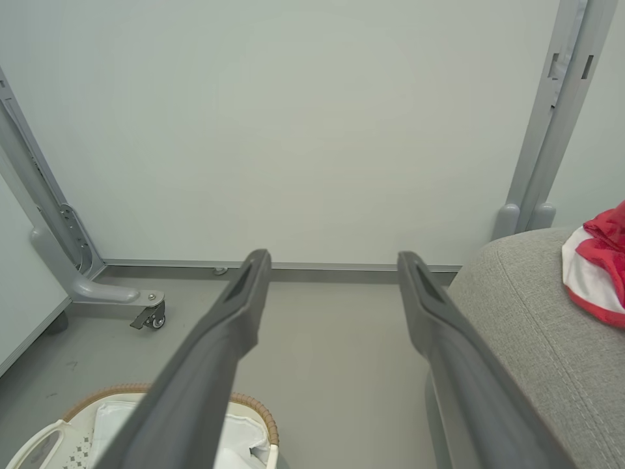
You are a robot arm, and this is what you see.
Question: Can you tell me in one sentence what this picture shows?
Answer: Two grey gripper fingers reach out over a grey floor enclosed by white panels on metal frames, with a pale basket at the lower left and a grey upholstered piece of furniture on the right with red and white fabric on it.

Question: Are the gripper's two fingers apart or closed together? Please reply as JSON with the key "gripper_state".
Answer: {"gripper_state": "apart"}

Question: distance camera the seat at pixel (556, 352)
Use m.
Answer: 0.243m

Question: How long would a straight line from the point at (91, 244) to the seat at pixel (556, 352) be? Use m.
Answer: 0.928m

